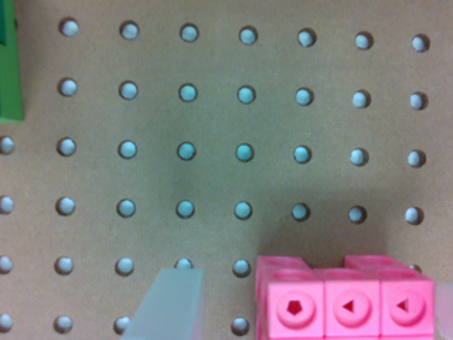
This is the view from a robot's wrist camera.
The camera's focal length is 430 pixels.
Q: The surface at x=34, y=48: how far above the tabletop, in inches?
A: 0 inches
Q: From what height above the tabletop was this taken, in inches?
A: 7 inches
